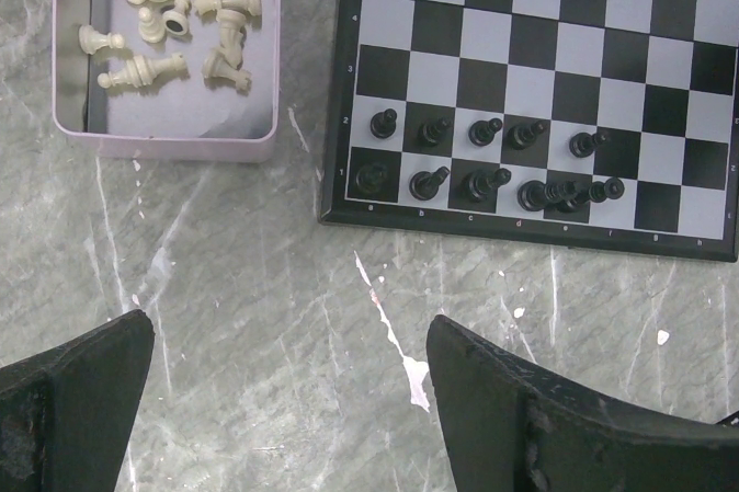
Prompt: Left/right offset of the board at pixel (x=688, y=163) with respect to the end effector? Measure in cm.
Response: right 25.5 centimeters

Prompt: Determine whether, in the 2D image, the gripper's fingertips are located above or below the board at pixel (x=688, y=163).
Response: below

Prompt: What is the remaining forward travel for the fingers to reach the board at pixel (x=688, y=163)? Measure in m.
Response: 0.168 meters

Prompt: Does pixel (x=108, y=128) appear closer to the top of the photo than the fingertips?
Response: yes

